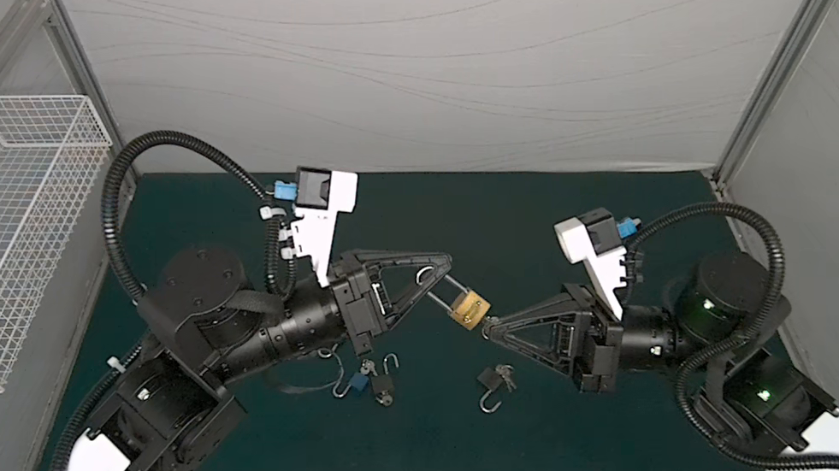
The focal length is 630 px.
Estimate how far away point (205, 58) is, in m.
1.06
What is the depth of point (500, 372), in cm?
96.4
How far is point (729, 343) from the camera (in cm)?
49.9
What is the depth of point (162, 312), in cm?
40.9
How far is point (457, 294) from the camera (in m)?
0.55
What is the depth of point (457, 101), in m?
1.15
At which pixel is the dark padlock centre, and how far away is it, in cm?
(384, 394), 94.2 cm
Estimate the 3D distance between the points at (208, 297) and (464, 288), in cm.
22.4
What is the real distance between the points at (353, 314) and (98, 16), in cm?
81.7
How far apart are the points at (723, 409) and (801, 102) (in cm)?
78.2
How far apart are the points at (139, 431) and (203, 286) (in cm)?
12.2
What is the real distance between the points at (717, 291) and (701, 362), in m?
0.06
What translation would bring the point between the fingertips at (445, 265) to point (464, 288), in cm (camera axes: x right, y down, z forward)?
1.8, 2.1, 1.1
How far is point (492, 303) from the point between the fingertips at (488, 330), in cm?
3.0
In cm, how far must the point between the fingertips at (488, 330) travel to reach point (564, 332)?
6.7
